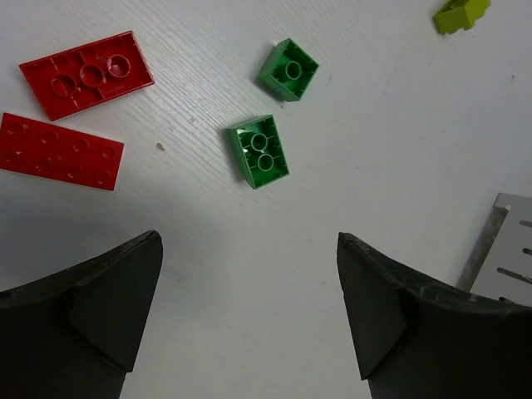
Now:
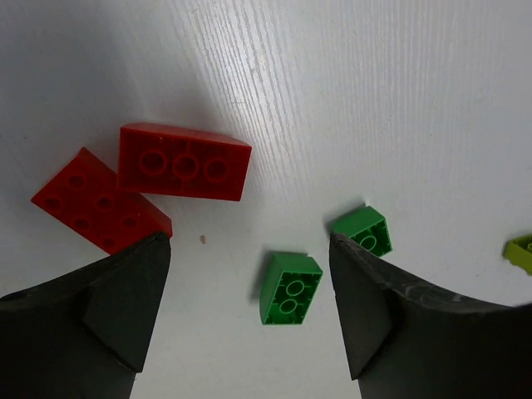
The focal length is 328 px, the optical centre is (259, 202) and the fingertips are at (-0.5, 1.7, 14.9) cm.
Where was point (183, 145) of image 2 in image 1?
[78, 58]
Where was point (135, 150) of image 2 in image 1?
[43, 81]
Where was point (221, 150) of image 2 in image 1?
[110, 45]
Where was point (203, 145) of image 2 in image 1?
[93, 49]
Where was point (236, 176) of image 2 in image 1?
[137, 62]
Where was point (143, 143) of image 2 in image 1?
[46, 71]
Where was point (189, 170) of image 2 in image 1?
[98, 77]
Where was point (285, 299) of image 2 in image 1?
[258, 157]
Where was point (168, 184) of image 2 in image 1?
[89, 97]
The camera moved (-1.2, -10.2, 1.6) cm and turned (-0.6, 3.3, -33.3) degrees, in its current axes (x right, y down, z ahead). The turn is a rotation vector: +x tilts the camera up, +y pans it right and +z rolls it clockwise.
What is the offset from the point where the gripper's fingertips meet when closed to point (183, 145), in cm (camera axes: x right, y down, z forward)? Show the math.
In image 1: (78, 58)
Lens distortion: small
Corrected for the turn = (78, 58) rotated by (0.6, -3.3, 33.3) degrees = (167, -33)
Shift in y = -33 − 145 = -178 px
Pixels from centre = -33 − 202 = -235 px
Depth = (focal length × move down − pixels from centre × move ahead) / shift = (328 × (-10.2) − (-235) × 1.6) / (-178) = (-3345.6 − (-376)) / (-178) = -2969.6 / (-178) = 16.7 cm
Right of the camera = (x − centre x) × depth / focal length = (183 − 259) × 16.7 / 328 = -3.9 cm
Down from the camera = (y − centre y) × depth / focal length = (145 − 202) × 16.7 / 328 = -2.9 cm
Offset = (right, down, depth) − fingertips = (-3.9, -2.9, 16.7) − (-0.5, 1.7, 14.9) = (-3.4, -4.6, 1.8) cm
Between the fingers? no
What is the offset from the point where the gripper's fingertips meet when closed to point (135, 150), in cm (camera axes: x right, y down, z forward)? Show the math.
In image 1: (43, 81)
Lens distortion: small
Corrected for the turn = (43, 81) rotated by (0.6, -3.3, 33.3) degrees = (123, -35)
Shift in y = -35 − 150 = -185 px
Pixels from centre = -35 − 202 = -237 px
Depth = (focal length × move down − pixels from centre × move ahead) / shift = (328 × (-10.2) − (-237) × 1.6) / (-185) = (-3345.6 − (-379.2)) / (-185) = -2966.4 / (-185) = 16.0 cm
Right of the camera = (x − centre x) × depth / focal length = (135 − 259) × 16.0 / 328 = -6.0 cm
Down from the camera = (y − centre y) × depth / focal length = (150 − 202) × 16.0 / 328 = -2.5 cm
Offset = (right, down, depth) − fingertips = (-6.0, -2.5, 16.0) − (-0.5, 1.7, 14.9) = (-5.5, -4.2, 1.1) cm
Between the fingers? no
